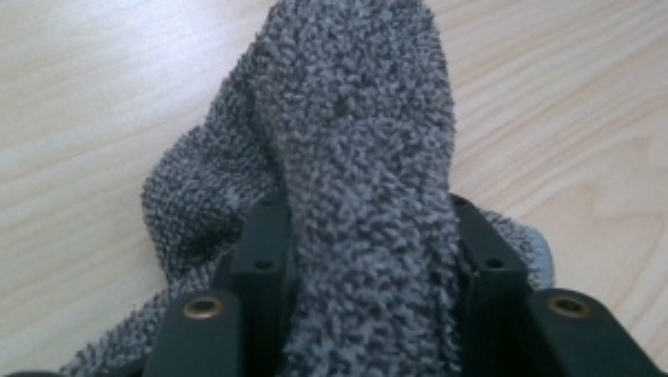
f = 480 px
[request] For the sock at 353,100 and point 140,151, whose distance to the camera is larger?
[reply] The farther one is point 140,151.
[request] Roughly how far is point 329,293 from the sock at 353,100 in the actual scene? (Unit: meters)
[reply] It's about 0.036 meters.
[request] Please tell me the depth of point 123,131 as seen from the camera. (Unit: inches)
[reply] Looks like 6.2 inches.
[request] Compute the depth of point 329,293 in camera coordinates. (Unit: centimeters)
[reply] That's 6.9 centimeters.
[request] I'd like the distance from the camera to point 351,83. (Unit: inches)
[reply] Close to 3.5 inches.
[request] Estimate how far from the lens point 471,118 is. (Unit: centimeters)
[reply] 18.2 centimeters.
